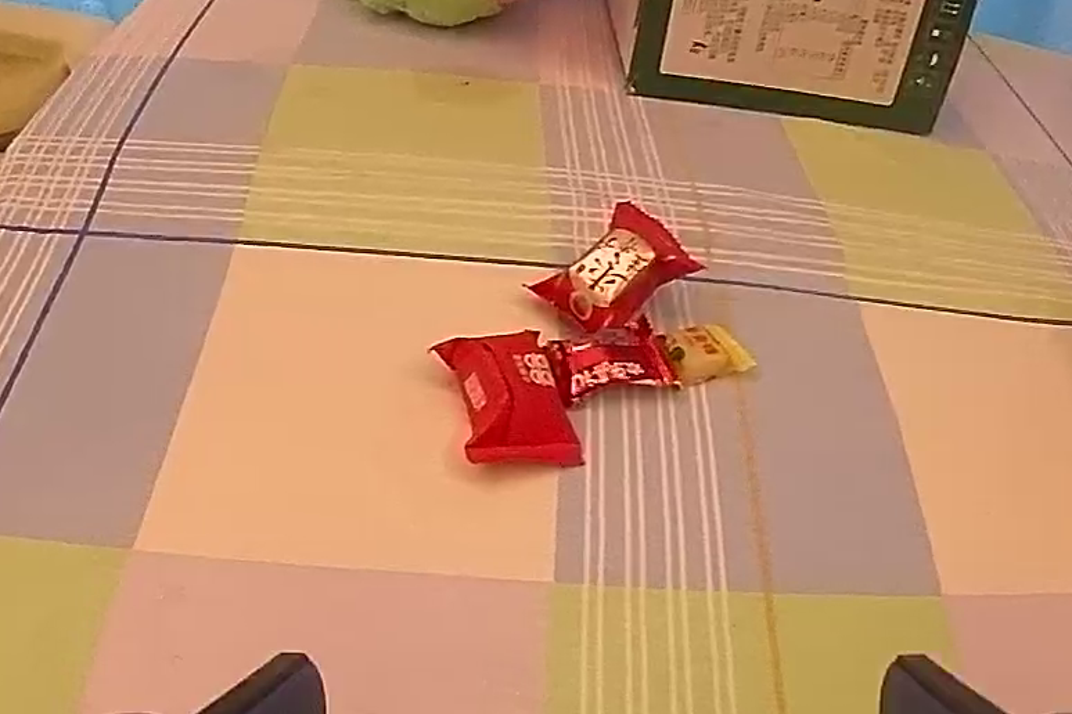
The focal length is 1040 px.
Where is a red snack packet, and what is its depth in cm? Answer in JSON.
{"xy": [520, 421], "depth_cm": 38.1}
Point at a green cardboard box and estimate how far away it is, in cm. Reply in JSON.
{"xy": [805, 2], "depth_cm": 56.6}
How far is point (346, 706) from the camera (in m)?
0.306
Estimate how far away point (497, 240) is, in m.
0.481
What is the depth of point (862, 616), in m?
0.363
